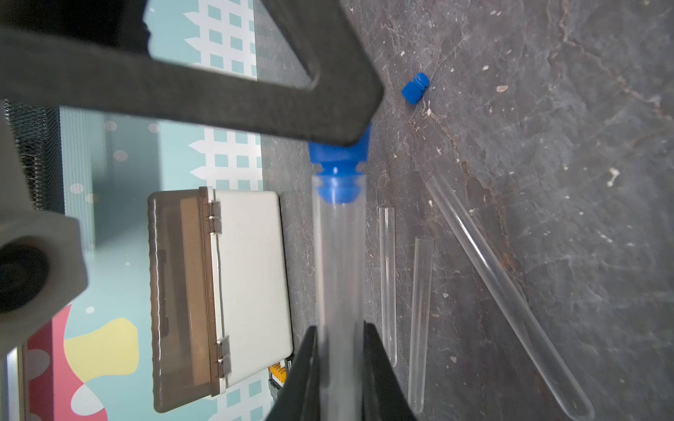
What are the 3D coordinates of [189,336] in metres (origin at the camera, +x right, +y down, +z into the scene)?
(-0.242, 0.198, 0.375)

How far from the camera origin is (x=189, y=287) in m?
0.386

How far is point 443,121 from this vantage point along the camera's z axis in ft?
0.611

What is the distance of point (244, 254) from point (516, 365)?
1.312ft

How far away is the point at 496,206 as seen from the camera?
157 mm

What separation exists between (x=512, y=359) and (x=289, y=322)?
1.288ft

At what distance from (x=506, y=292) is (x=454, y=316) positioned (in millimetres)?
46

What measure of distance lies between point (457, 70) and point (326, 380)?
19.9cm

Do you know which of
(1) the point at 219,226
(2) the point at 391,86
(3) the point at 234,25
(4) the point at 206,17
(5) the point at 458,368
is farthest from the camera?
(3) the point at 234,25

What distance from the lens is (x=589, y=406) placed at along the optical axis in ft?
0.407

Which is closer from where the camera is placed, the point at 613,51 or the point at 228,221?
the point at 613,51

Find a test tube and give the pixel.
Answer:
(339, 262)

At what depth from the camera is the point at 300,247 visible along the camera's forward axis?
421mm

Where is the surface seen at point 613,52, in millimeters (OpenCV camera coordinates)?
(131, -68, 112)

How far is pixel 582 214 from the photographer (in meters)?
0.123

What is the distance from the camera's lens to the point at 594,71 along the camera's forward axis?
0.387 feet

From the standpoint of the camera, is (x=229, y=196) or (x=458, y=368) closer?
(x=458, y=368)

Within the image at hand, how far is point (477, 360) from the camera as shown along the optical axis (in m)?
0.171
